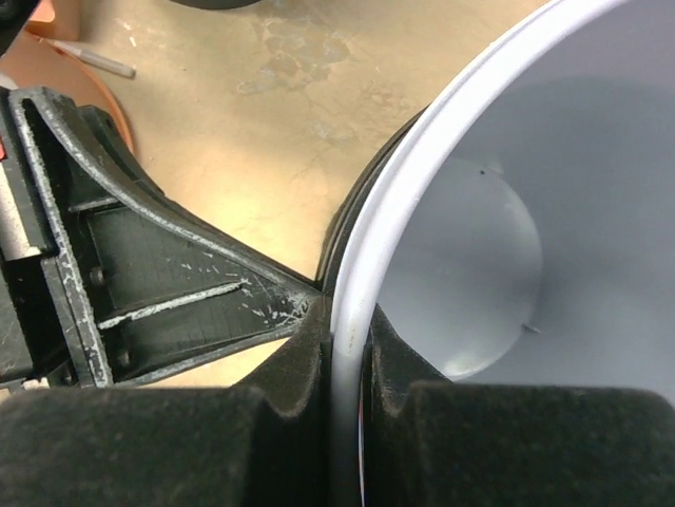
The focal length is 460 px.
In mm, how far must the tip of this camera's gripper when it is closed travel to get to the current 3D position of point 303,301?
27

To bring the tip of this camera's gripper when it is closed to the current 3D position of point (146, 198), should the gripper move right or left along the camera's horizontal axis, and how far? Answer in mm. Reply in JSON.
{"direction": "left", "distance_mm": 68}

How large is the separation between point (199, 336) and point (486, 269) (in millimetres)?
135

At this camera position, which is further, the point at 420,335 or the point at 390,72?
the point at 390,72

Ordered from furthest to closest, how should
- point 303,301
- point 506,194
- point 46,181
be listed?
point 506,194 → point 303,301 → point 46,181

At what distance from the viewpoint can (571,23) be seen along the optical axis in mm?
98

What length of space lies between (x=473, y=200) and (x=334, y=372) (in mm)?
146

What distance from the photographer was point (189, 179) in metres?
0.447

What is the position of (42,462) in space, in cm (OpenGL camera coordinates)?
(-2.0, -1.4, -3.2)

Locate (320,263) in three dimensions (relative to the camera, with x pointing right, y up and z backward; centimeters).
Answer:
(-1.7, -1.0, -45.4)

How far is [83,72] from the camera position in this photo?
39.8 cm

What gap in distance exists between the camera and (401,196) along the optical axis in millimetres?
99

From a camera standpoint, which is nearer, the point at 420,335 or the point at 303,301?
the point at 303,301

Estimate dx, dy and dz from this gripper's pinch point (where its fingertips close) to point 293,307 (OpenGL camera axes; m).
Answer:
(-0.020, -0.002, -0.022)

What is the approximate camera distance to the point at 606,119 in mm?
167

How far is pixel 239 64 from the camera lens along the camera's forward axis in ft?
1.453

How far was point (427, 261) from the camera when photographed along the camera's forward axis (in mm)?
211

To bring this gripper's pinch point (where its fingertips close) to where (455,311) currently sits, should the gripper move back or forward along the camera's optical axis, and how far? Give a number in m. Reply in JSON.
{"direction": "forward", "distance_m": 0.071}

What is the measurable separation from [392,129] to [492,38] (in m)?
0.138

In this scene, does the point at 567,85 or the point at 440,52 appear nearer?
the point at 567,85

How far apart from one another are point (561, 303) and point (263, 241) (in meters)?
0.302

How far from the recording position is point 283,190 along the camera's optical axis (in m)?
0.454

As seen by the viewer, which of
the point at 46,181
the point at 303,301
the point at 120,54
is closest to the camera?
the point at 46,181

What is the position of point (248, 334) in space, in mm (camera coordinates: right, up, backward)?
(-33, -30, -169)

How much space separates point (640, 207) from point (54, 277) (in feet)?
0.725

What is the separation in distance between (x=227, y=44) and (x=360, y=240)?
404 millimetres

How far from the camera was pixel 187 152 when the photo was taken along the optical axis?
0.445 meters
